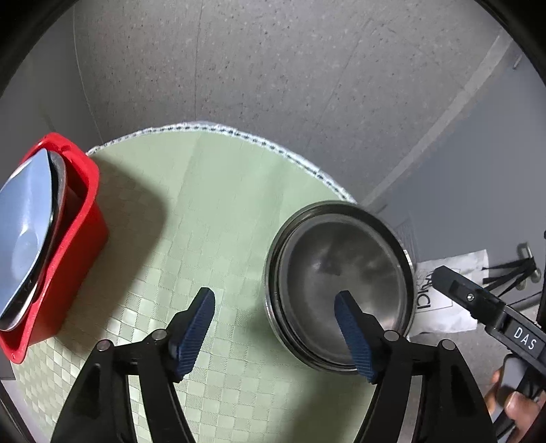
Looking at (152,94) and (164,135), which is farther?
(152,94)

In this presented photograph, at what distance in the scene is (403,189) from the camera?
1.081 metres

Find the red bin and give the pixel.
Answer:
[73,252]

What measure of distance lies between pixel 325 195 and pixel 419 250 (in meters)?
0.967

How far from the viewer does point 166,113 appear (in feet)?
2.394

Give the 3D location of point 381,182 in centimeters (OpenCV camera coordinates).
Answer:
(65.6, -32.1, 112.2)

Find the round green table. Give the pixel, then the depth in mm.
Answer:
[218, 239], 229 mm

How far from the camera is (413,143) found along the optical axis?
81.6 centimetres

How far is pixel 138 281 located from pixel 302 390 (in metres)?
0.215

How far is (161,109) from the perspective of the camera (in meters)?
0.704

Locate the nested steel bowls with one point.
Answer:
[341,283]

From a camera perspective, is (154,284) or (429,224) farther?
(429,224)

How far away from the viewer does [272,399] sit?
0.179 meters

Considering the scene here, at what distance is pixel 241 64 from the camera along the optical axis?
0.555 m

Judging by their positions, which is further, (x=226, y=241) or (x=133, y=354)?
(x=226, y=241)

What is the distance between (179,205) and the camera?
0.233 m

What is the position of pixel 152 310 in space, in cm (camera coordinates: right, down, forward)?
(-12.4, 7.8, 18.8)

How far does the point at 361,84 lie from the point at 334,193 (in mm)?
643

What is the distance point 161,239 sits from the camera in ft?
0.711

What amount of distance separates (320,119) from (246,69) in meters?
0.370
